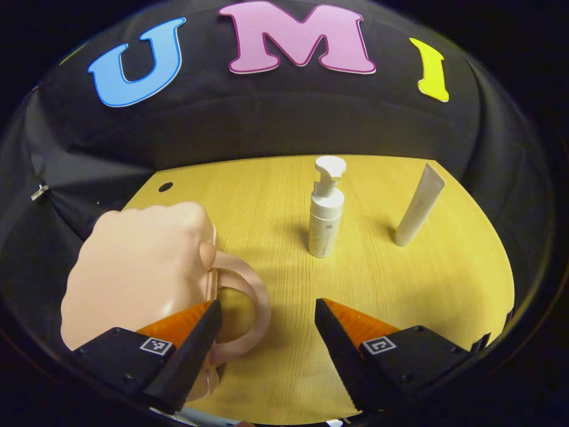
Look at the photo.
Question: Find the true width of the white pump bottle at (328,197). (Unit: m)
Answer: 0.041 metres

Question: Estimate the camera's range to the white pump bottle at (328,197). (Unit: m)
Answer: 0.231 metres

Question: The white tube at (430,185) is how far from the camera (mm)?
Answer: 195 millimetres

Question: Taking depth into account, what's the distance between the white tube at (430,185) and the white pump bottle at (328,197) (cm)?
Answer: 15.7 centimetres

